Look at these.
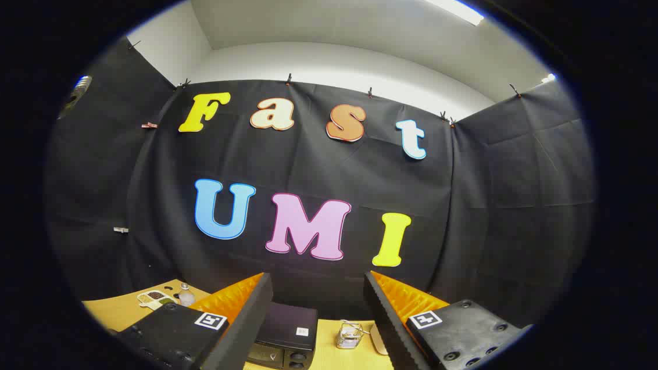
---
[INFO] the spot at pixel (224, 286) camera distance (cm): 68
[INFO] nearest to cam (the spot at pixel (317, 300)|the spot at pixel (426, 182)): spot at pixel (317, 300)
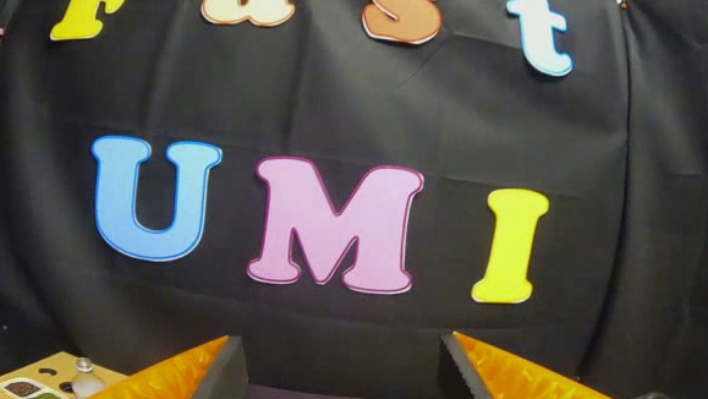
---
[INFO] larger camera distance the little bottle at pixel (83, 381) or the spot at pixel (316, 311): spot at pixel (316, 311)
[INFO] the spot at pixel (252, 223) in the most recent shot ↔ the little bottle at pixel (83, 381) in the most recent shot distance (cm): 52
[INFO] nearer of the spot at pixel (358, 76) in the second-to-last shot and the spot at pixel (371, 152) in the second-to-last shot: spot at pixel (371, 152) in the second-to-last shot
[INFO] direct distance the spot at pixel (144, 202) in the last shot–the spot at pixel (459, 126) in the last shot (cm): 72
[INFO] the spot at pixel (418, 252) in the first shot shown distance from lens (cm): 80
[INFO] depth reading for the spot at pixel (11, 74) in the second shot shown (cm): 77
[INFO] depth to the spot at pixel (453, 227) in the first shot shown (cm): 81
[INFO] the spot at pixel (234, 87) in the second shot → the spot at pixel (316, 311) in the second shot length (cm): 58
